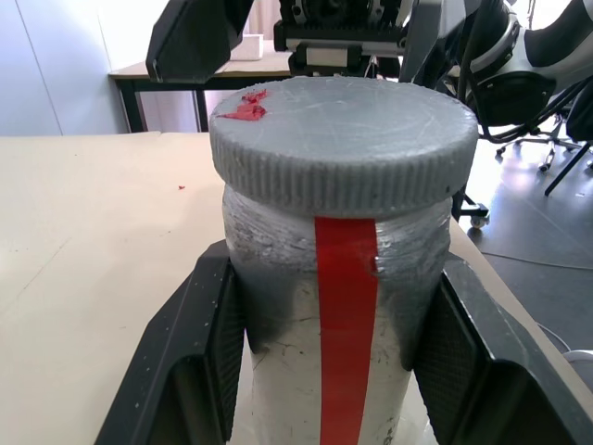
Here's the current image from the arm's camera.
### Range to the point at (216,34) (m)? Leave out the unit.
0.123

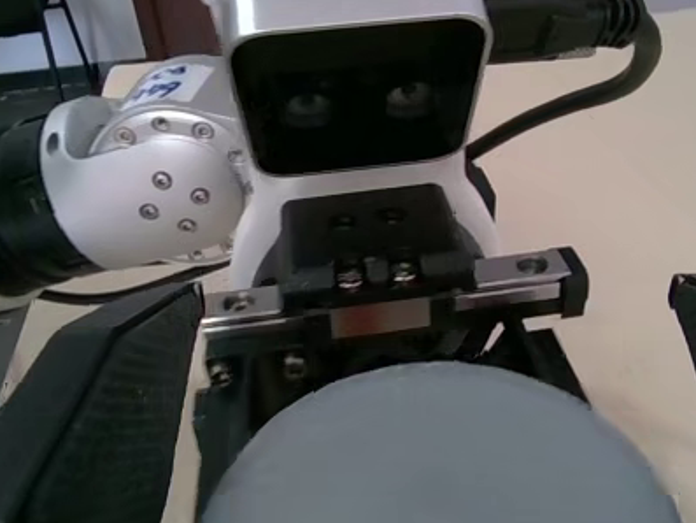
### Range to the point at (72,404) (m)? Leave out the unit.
0.066

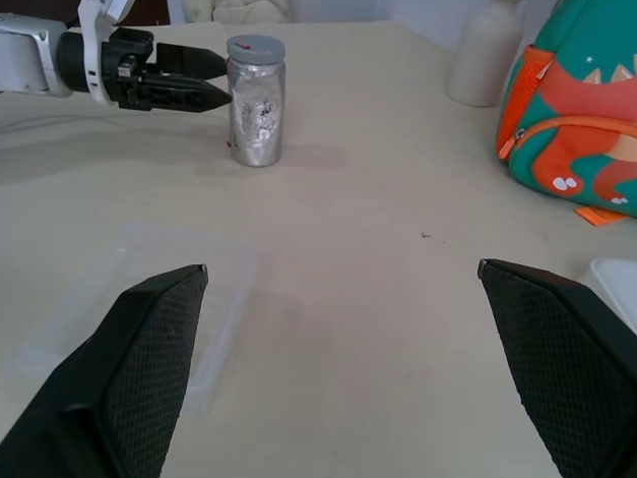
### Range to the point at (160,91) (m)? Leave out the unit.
0.322

